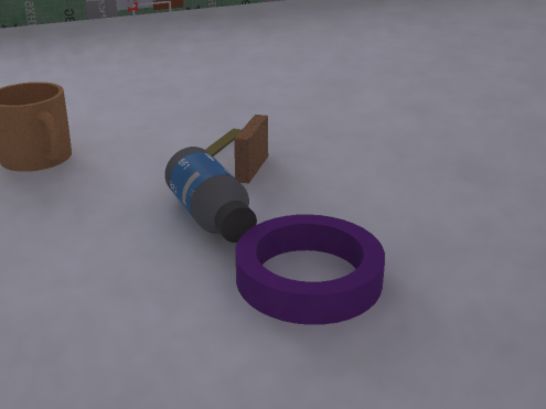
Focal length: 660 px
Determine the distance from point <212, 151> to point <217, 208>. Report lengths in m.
0.181
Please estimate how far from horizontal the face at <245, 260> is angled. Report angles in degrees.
1
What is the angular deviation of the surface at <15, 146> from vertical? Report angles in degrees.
1
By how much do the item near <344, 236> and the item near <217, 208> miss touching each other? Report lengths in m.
0.005
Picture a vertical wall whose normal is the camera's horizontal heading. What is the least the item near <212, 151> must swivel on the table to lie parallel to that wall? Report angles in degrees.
66
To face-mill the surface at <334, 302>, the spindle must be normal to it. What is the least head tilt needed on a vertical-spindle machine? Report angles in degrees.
90
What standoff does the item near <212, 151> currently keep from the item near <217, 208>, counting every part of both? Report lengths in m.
0.072
